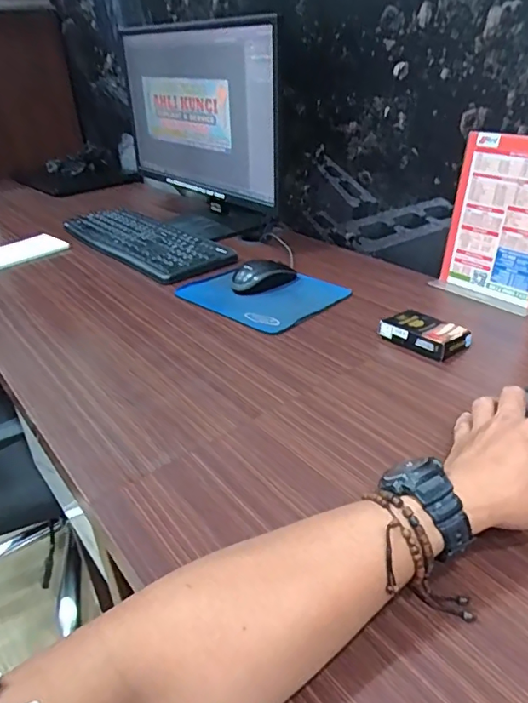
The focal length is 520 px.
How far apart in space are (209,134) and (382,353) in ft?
1.972

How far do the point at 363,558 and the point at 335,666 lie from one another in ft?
0.233

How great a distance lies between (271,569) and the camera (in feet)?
0.955

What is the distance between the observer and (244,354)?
632 millimetres

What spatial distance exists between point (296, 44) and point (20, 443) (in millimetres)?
822

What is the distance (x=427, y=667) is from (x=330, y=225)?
82.3 centimetres

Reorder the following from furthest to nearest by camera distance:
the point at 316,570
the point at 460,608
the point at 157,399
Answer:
the point at 157,399 > the point at 460,608 > the point at 316,570

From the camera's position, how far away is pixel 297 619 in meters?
0.282

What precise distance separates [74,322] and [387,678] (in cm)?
57.8

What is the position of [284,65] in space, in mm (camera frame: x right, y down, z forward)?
(37, -509, 924)

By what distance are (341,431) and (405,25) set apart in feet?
1.992

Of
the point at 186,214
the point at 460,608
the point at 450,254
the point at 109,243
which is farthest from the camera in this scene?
the point at 186,214

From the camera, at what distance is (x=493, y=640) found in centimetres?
32.2

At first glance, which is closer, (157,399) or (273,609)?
(273,609)

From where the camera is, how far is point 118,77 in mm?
1599

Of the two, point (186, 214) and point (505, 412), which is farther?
point (186, 214)

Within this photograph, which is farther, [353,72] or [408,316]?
[353,72]

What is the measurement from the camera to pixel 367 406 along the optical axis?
53.5 centimetres

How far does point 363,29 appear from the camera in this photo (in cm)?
80.3

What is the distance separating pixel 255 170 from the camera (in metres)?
0.905

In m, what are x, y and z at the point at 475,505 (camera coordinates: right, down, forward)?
(0.134, 0.098, 0.330)

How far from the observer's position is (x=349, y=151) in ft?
2.969

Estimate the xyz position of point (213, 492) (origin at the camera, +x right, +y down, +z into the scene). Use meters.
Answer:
(-0.043, 0.120, 0.442)
